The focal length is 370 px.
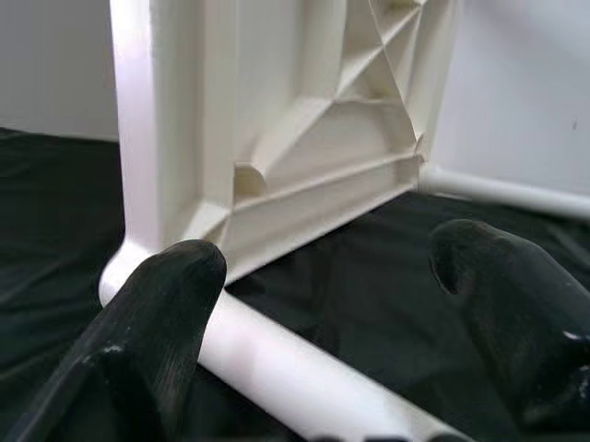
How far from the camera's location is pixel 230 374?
0.169 metres

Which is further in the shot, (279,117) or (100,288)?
(279,117)

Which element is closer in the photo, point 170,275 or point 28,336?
point 170,275

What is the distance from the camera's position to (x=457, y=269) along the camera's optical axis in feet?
0.292

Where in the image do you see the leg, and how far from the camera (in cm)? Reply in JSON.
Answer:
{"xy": [277, 367], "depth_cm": 15.8}

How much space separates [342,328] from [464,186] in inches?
15.34

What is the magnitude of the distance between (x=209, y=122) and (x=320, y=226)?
0.541ft

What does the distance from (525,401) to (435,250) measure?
0.134ft

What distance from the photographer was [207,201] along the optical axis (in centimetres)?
23.0

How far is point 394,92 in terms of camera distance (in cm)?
41.6

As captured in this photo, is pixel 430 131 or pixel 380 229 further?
pixel 430 131

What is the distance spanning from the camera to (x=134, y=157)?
20.4 centimetres

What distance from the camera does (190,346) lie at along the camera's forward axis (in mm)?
80

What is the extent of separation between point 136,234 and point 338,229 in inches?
9.08

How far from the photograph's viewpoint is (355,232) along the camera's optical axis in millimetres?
402

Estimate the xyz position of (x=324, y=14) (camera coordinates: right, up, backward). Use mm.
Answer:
(22, 157, -286)

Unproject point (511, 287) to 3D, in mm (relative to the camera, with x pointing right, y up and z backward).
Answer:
(40, -13, -69)

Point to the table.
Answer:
(304, 139)

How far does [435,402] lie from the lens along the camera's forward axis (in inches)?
8.08
